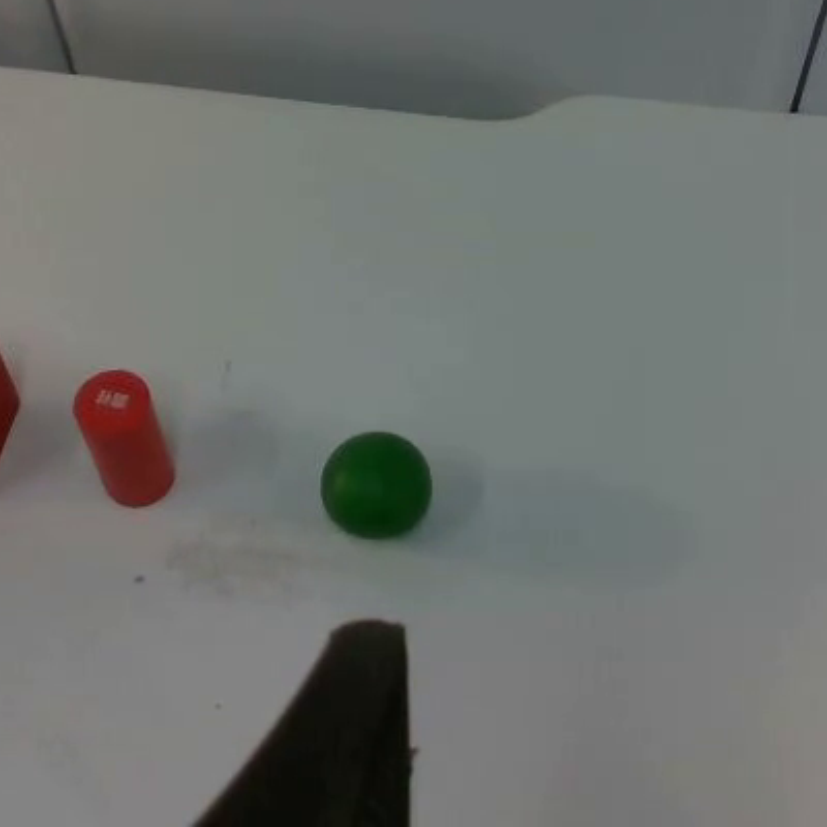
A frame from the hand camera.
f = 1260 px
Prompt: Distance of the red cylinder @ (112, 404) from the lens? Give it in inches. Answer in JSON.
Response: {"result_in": 19.0}

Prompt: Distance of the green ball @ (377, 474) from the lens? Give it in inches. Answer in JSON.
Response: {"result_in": 19.4}

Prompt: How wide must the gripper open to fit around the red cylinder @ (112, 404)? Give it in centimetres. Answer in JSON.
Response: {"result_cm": 2.6}

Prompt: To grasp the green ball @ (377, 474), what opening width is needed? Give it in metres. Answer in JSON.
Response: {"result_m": 0.044}

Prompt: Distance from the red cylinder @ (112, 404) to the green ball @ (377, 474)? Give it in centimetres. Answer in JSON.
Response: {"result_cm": 10.5}

